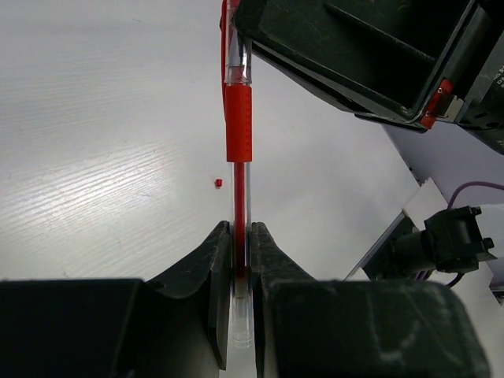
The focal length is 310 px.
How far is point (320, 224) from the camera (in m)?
0.462
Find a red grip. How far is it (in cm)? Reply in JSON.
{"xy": [239, 94], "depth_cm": 12.0}
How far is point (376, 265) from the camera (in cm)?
49.1
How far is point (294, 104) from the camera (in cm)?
54.0
